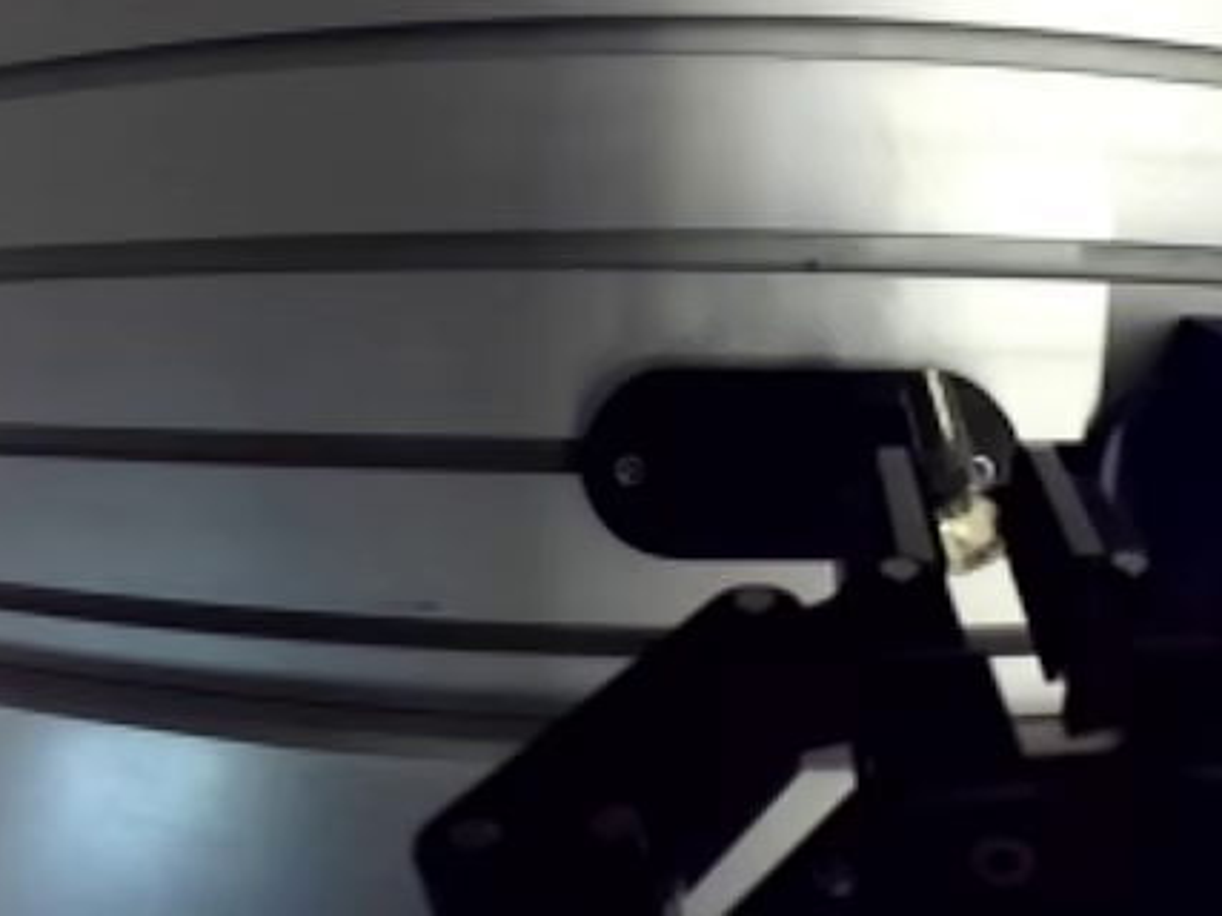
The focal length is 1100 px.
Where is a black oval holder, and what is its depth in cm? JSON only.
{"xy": [739, 453], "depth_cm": 25.4}
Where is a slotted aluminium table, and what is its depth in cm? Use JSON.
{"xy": [424, 153], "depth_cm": 24.7}
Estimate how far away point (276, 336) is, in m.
0.256
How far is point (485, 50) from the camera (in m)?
0.246
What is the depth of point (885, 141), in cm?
25.1
